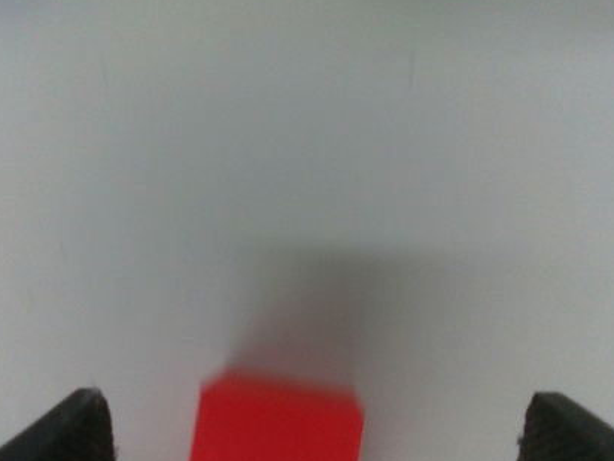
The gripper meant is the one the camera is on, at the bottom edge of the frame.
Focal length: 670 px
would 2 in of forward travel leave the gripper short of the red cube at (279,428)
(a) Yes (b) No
a
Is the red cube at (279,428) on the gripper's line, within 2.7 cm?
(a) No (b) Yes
a
